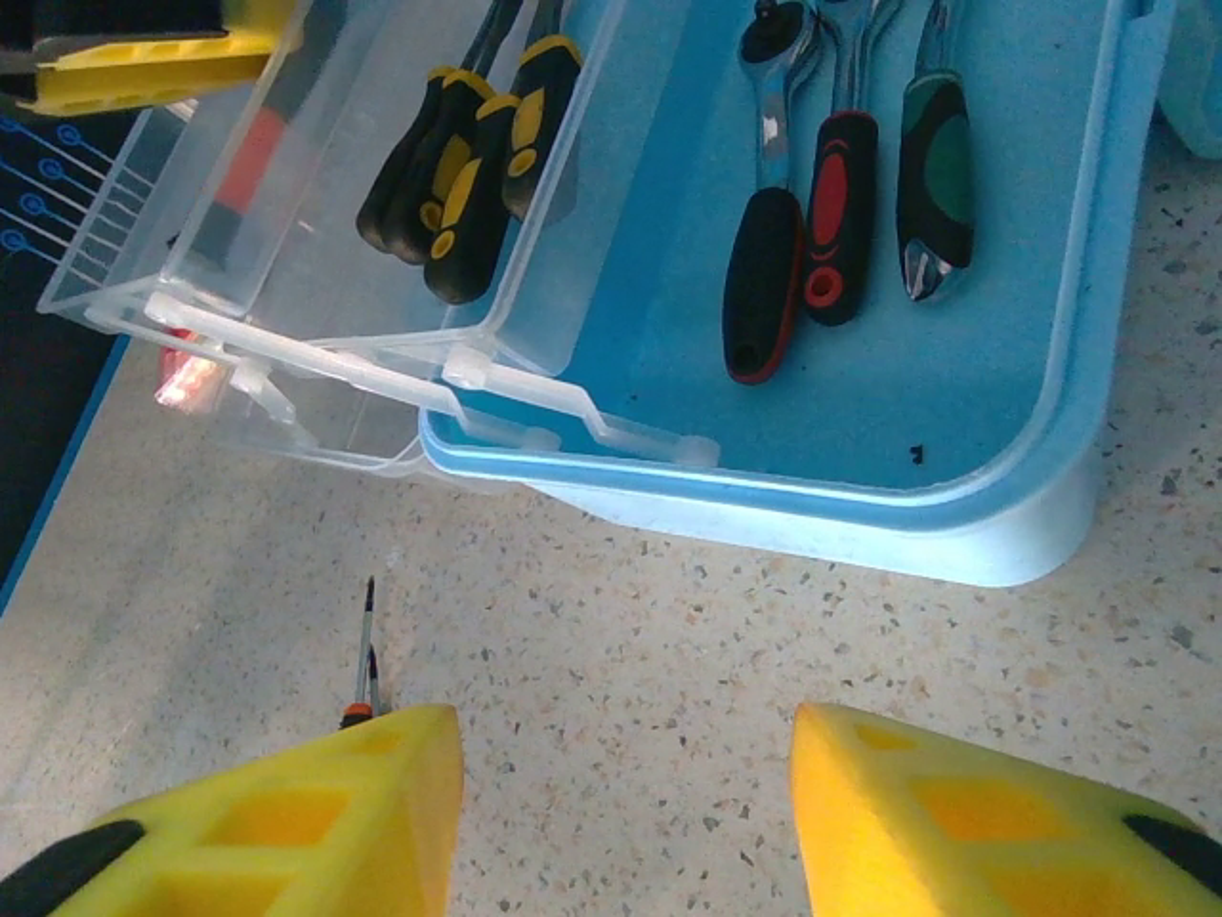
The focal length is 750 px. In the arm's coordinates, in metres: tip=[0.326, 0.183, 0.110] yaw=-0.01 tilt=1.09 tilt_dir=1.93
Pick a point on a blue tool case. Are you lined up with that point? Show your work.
Blue tool case: at (917, 514)
Where the gripper would land, going straight down: (881, 802)
Offset right in the image ≈ 0.035 m
Offset up in the image ≈ 0.032 m
Image right, in the arm's axes = (cos(yaw), sin(yaw)) = (cos(-0.01), sin(-0.01)) = (1.000, -0.010)
Image up, in the arm's axes = (-sin(yaw), cos(yaw)) = (0.010, 1.000)
Move = offset right × image right + offset up × image up = 0.035 × (1.000, -0.010) + 0.032 × (0.010, 1.000) = (0.035, 0.032) m
Target = tip + move = (0.326, 0.183) + (0.035, 0.032) = (0.361, 0.215) m
Distance to move = √(0.035² + 0.032²) = 0.047 m
Lined up (within 0.02 m)? 0.047 ≥ 0.02, so no
